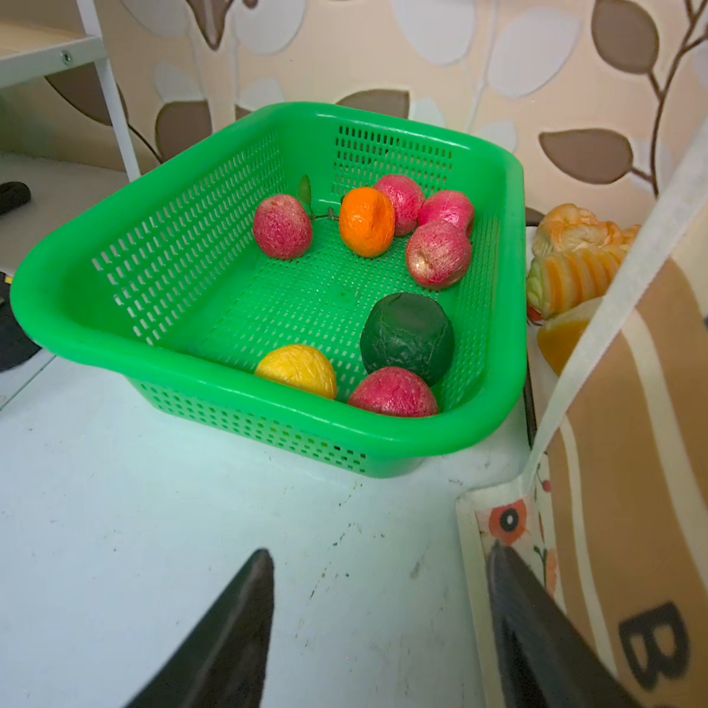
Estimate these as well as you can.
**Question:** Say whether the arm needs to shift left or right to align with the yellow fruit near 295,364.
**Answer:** Relative to the end effector, the yellow fruit near 295,364 falls on the left.

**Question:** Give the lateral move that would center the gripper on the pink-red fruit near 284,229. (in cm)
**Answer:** The arm's lateral step to align the jaws with the pink-red fruit near 284,229 is 8.6 cm left.

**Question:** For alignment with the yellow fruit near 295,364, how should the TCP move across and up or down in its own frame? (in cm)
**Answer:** To line the gripper up with the yellow fruit near 295,364 in its own frame, it should move 4.8 cm left and 2.6 cm down.

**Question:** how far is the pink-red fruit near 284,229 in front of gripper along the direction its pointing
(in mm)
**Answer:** The axial distance from the jaws to the pink-red fruit near 284,229 is 306 mm.

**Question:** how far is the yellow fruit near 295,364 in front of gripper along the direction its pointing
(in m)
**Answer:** The forward distance from the fingertips along the gripper's pointing direction to the yellow fruit near 295,364 is 0.140 m.

